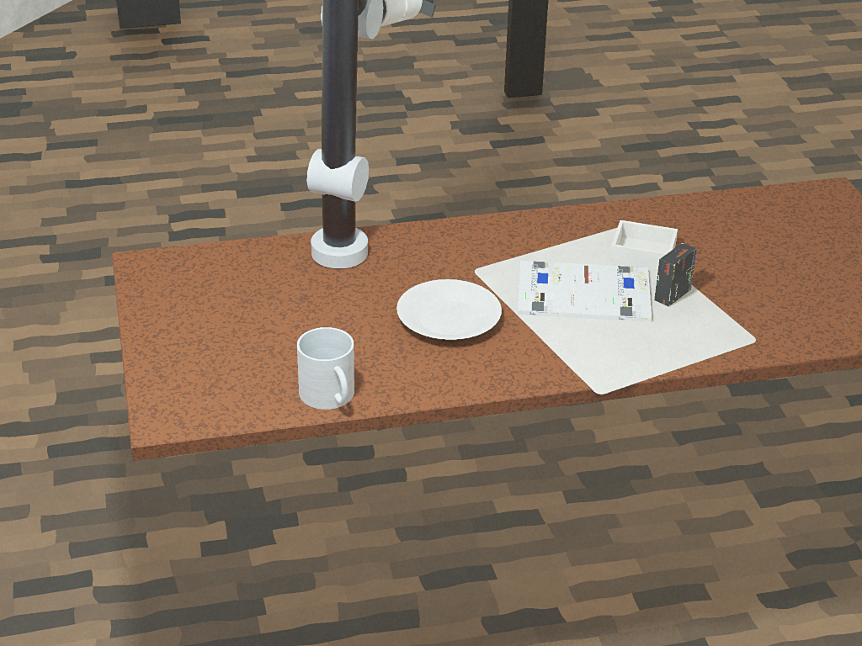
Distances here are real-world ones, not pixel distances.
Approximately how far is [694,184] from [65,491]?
6.941 ft

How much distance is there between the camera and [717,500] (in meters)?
3.414

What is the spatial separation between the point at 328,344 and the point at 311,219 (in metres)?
1.903

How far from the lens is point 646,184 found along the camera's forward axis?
4540 mm

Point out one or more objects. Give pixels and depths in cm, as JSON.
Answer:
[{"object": "mug", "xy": [326, 368], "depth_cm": 240.3}, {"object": "box", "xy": [675, 274], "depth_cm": 266.7}]

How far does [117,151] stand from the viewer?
15.238 feet

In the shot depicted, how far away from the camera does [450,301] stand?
8.845 feet

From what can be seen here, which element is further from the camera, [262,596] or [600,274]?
[262,596]

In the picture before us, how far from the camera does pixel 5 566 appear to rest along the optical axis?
3.207m

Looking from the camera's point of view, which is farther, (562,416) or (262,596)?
(562,416)

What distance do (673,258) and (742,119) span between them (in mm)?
2357

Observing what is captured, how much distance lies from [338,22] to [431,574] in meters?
1.235

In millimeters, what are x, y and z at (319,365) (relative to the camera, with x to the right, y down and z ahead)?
(-175, 67, 2400)

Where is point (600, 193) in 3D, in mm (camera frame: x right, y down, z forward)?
(498, -382, 4495)

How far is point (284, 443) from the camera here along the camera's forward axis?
3546mm

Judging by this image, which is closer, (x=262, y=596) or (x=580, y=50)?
(x=262, y=596)

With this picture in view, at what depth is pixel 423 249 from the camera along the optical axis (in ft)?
9.317

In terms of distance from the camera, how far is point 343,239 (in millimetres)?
2766
